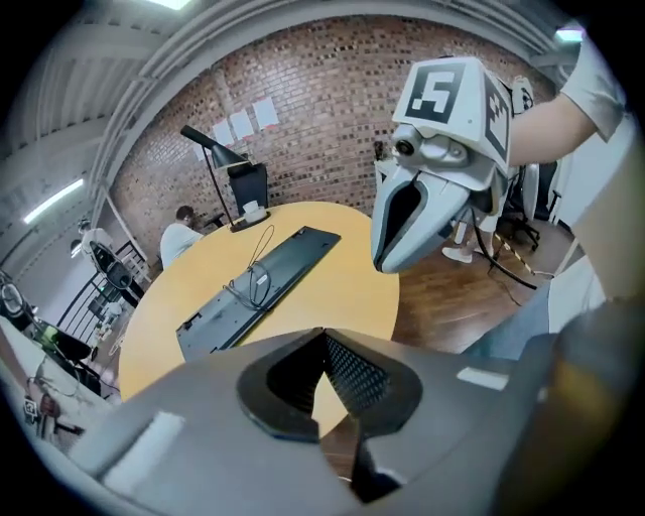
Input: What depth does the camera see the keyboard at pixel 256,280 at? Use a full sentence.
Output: Judging by eye, the keyboard at pixel 256,280 is 0.314 meters from the camera.
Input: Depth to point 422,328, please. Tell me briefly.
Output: The image puts point 422,328 at a depth of 0.825 meters.
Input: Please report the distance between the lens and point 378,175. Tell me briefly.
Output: Judging by eye, point 378,175 is 1.444 meters from the camera.
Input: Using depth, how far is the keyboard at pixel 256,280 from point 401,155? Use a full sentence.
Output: The keyboard at pixel 256,280 and point 401,155 sit about 0.328 meters from each other.
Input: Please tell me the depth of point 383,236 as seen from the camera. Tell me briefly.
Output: Point 383,236 has a depth from the camera of 0.154 meters.
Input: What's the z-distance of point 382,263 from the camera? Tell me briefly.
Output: The camera is separated from point 382,263 by 0.144 meters.
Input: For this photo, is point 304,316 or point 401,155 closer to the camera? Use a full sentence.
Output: Weighing point 304,316 against point 401,155 for camera distance, the nearer is point 401,155.
